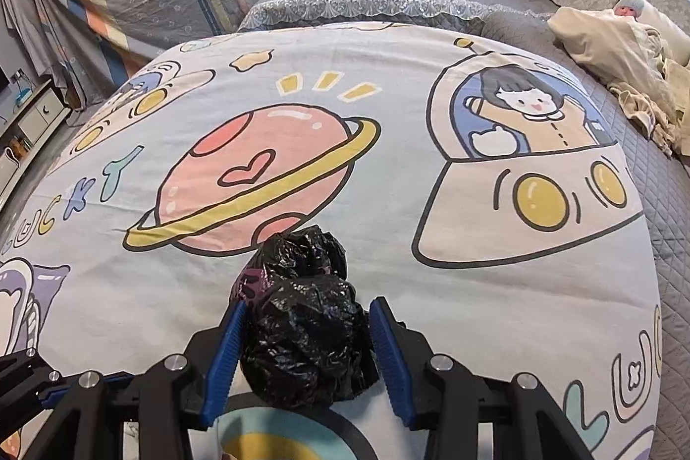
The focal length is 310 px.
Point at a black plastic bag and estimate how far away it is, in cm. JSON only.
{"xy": [308, 345], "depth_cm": 10.2}
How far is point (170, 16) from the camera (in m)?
1.374
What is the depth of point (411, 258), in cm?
16.2
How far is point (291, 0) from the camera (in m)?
0.946
